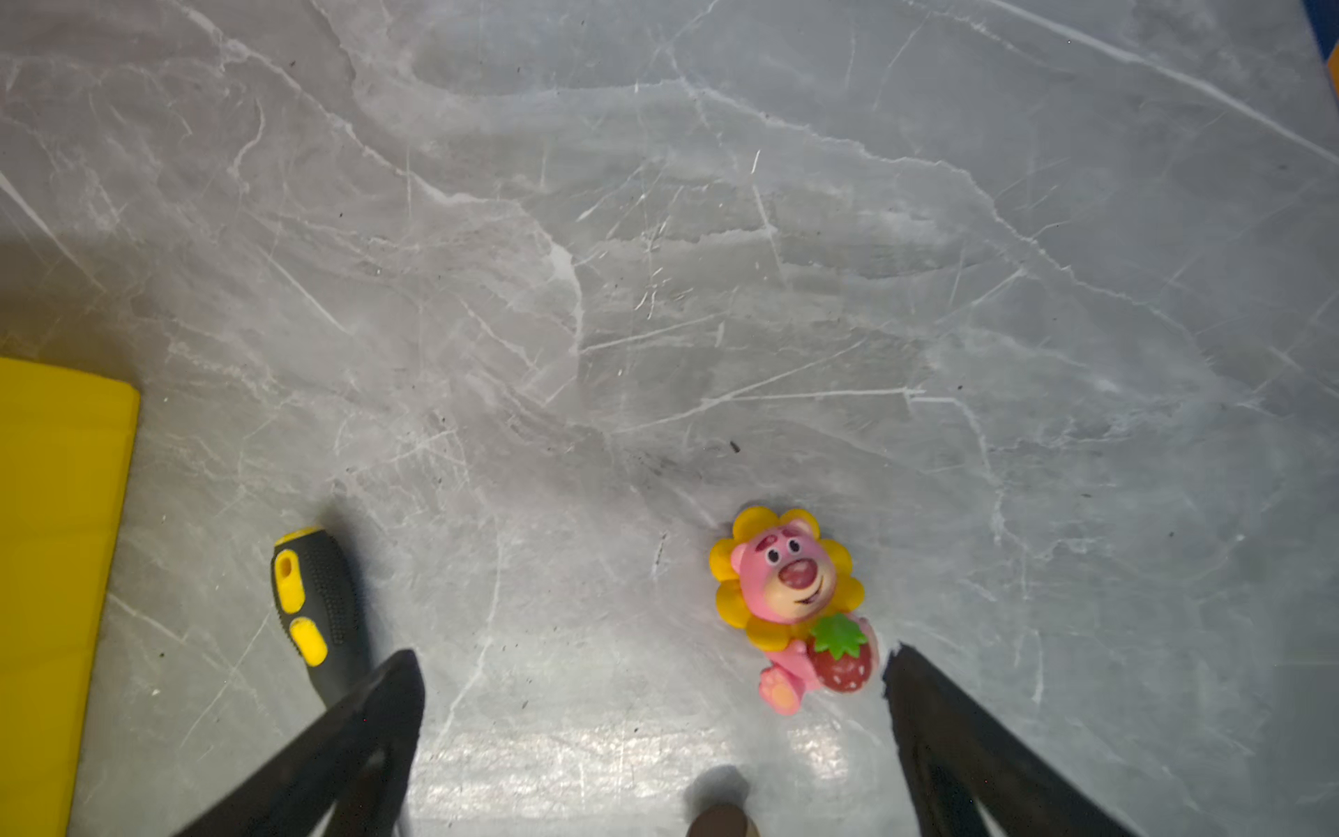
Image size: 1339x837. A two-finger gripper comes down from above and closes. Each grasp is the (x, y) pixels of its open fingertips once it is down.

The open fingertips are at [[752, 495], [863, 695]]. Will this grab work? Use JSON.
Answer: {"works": true}

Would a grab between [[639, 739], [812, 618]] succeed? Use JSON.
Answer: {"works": false, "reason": "finger_hits_object"}

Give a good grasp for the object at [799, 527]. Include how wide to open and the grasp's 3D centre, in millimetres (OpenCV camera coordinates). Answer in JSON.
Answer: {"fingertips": [[713, 677], [884, 559]], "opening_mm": 79, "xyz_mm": [56, 77, 182]}

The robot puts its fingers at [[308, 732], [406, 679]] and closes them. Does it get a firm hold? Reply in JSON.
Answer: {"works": false, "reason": "slips"}

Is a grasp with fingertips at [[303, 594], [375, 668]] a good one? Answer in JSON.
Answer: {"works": false, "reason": "finger_hits_object"}

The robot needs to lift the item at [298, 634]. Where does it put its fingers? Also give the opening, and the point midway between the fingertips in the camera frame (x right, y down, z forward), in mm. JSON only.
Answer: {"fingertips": [[305, 519], [368, 692]], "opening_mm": 74, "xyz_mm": [-137, 80, 201]}

